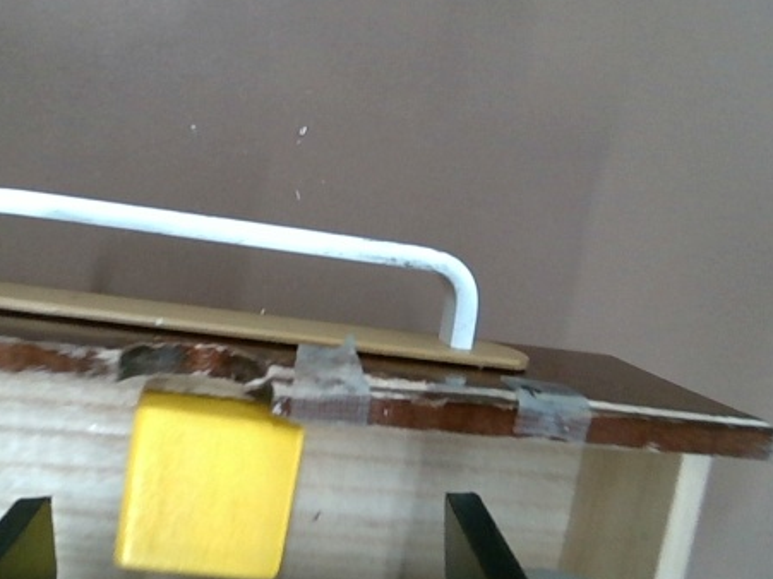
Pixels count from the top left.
Query: Splitting the image down the middle, would the right piece hold more or less of the yellow block at x=211, y=471 than the left piece?
Result: less
Query: To hold on to the yellow block at x=211, y=471 for as long as possible while panning, which way should the camera go, left or right?
Result: left
